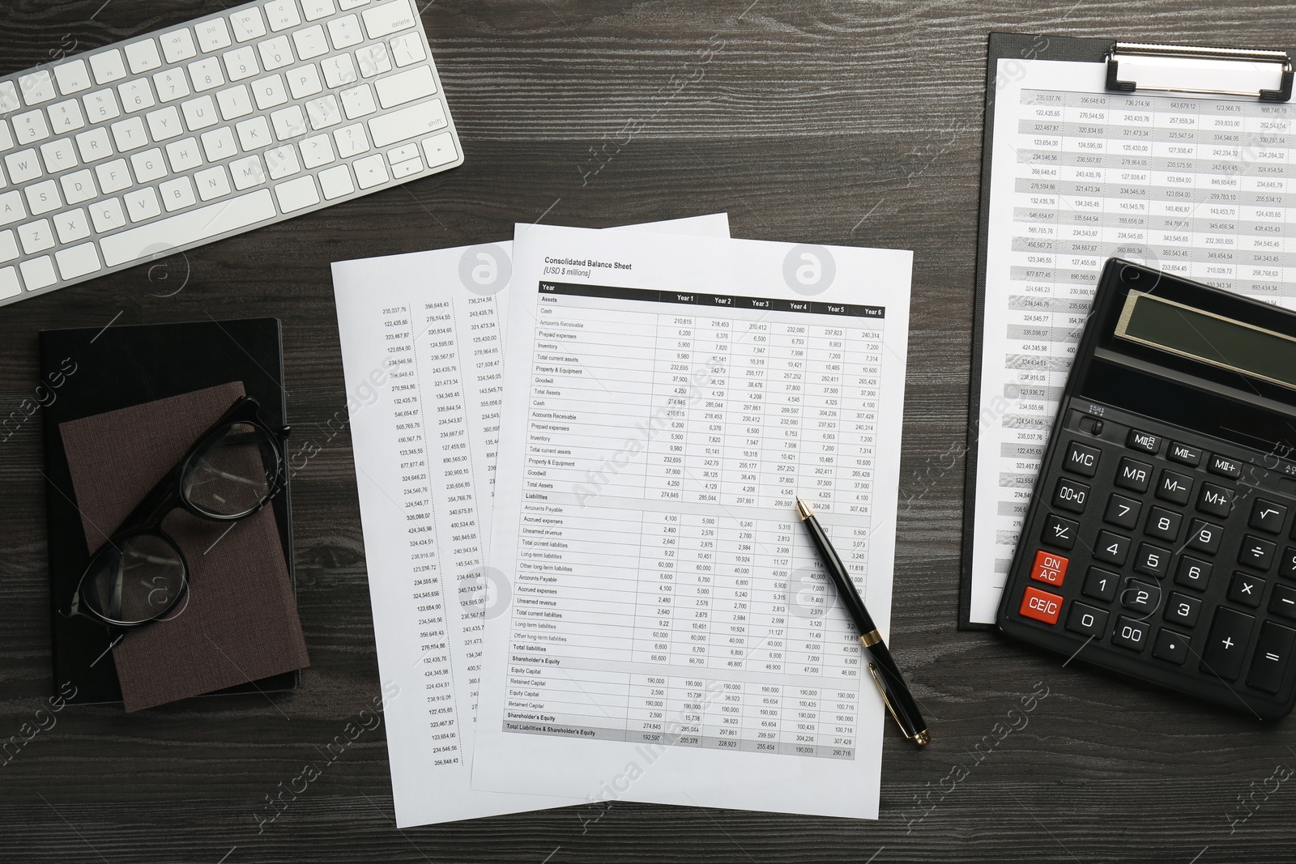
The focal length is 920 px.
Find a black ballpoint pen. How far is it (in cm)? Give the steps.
Position in the image: (870, 637)
Opposite edges: (800, 500), (922, 744)
Size in pixels = sqrt((922 - 800)**2 + (744 - 500)**2) = 273 px
Real size ~ 14.0 cm
Depth = focal length * real size / size in pixels = 920 * 14.0 / 273 = 47.2 cm
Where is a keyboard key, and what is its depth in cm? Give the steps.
Position in the image: (188, 227)
Opposite edges: (104, 253), (272, 201)
Size in pixels = sqrt((272 - 104)**2 + (253 - 201)**2) = 176 px
Real size ~ 9.3 cm
Depth = focal length * real size / size in pixels = 920 * 9.3 / 176 = 48.6 cm
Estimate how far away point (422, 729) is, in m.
0.478
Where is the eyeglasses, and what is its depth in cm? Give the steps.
Position in the image: (198, 490)
Opposite edges: (92, 617), (266, 425)
Size in pixels = sqrt((266 - 92)**2 + (617 - 425)**2) = 259 px
Real size ~ 13.3 cm
Depth = focal length * real size / size in pixels = 920 * 13.3 / 259 = 47.2 cm
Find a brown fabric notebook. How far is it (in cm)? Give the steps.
Position in the image: (215, 556)
Opposite edges: (127, 408), (239, 683)
Size in pixels = sqrt((239 - 127)**2 + (683 - 408)**2) = 297 px
Real size ~ 15.3 cm
Depth = focal length * real size / size in pixels = 920 * 15.3 / 297 = 47.4 cm
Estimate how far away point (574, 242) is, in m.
0.492
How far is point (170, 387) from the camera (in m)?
0.483
